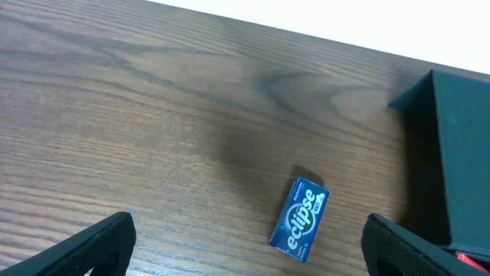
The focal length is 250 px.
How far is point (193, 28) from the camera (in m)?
0.34
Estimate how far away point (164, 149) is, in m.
0.28
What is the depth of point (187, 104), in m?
0.31
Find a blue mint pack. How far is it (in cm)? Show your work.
Location: (296, 225)
Edges: (286, 253), (315, 184)
Span in the image = sqrt((315 - 286)^2 + (253 - 184)^2) = 75 px
Actual span ≈ 7.7 cm
Depth = focal length * actual span / span in the image = 250 * 7.7 / 75 = 25.7 cm
